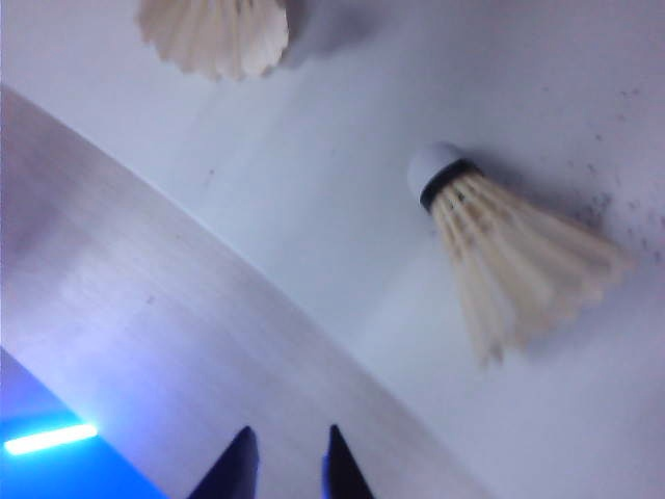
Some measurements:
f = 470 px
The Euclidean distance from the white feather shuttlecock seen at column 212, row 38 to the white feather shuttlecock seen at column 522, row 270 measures 19.2 centimeters.
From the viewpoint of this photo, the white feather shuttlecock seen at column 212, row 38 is 24.5 centimeters away.
